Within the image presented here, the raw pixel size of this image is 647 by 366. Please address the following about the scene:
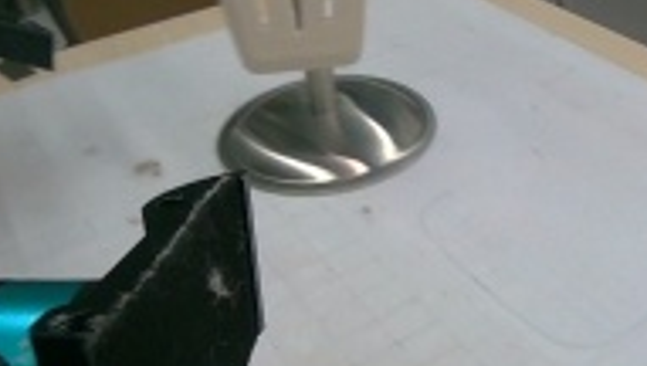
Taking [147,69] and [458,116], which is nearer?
[458,116]

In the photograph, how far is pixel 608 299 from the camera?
0.35 meters

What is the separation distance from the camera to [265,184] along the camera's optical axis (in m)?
0.47

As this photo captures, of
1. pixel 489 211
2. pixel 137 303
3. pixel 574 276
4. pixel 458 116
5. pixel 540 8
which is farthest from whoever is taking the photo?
pixel 540 8

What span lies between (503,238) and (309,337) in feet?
0.39

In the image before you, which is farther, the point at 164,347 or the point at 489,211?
the point at 489,211

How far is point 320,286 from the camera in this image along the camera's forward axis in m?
0.39

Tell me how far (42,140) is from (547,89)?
361 millimetres

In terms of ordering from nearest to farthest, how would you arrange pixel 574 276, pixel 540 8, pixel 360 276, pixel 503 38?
1. pixel 574 276
2. pixel 360 276
3. pixel 503 38
4. pixel 540 8

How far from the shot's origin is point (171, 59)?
0.64 meters

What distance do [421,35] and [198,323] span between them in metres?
0.56

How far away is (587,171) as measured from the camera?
17.29 inches

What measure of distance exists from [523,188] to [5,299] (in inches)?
15.16

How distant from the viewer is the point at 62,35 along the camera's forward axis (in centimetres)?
221.2

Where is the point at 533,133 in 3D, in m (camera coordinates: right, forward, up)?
(0.141, 0.480, 0.033)

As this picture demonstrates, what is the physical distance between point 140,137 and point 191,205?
471 mm

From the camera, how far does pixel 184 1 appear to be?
2.10m

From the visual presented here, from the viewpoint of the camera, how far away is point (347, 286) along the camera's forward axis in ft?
1.28

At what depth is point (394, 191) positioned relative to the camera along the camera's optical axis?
0.45 meters

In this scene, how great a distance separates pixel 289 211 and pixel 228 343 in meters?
0.36

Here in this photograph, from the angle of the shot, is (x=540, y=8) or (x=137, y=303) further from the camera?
(x=540, y=8)

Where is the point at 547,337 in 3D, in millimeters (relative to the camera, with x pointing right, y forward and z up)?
(106, 339, -74)

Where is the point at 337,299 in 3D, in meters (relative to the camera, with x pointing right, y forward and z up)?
(0.008, 0.383, -0.060)
